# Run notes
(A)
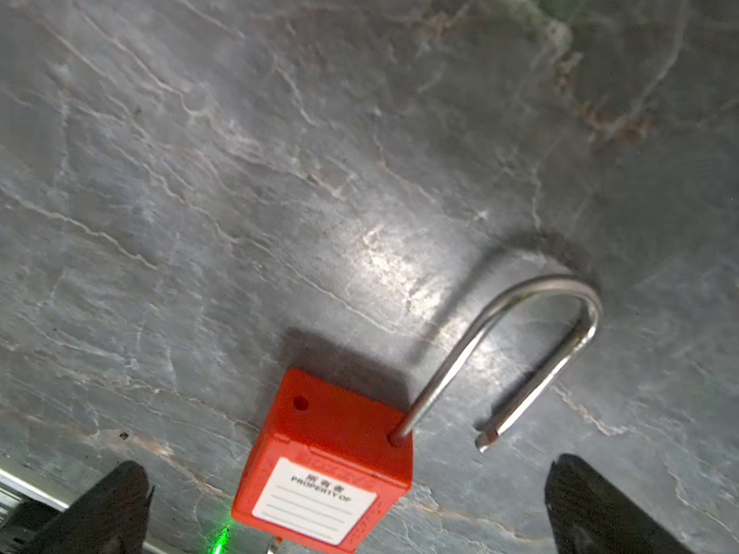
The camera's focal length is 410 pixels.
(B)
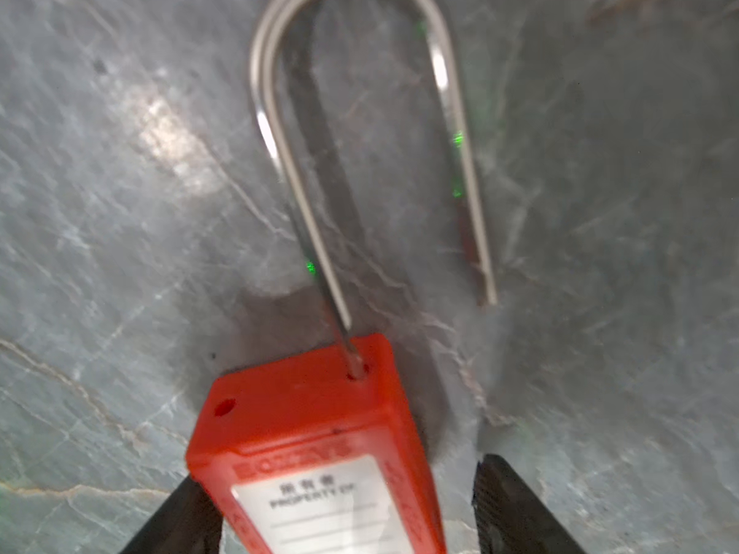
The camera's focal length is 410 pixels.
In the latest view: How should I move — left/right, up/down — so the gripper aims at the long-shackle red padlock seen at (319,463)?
Left by 0.004 m and up by 0.025 m
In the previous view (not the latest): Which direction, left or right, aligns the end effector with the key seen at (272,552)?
Left
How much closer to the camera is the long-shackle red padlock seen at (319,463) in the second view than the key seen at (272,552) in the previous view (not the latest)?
0.108 m
